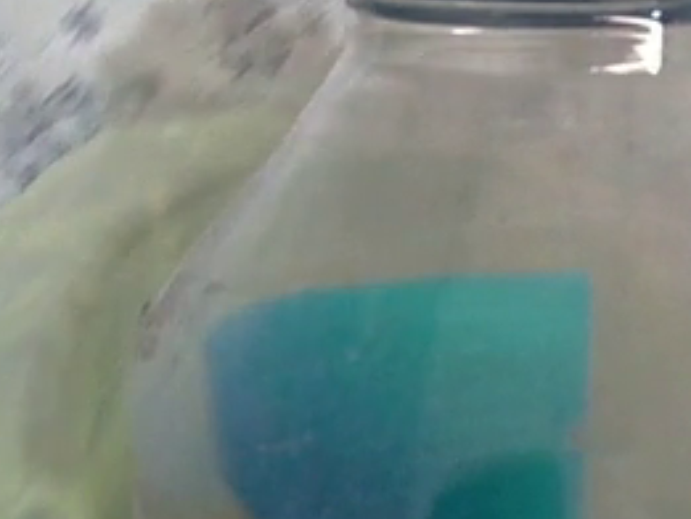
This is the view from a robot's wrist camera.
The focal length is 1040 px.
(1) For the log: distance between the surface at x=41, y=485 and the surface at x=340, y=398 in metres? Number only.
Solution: 0.166
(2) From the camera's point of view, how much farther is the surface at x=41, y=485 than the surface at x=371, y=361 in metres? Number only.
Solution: 0.151
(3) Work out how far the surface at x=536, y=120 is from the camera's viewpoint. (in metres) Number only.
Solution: 0.071
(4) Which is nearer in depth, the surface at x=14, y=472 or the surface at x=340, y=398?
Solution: surface at x=340, y=398
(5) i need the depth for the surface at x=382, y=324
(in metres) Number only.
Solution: 0.065
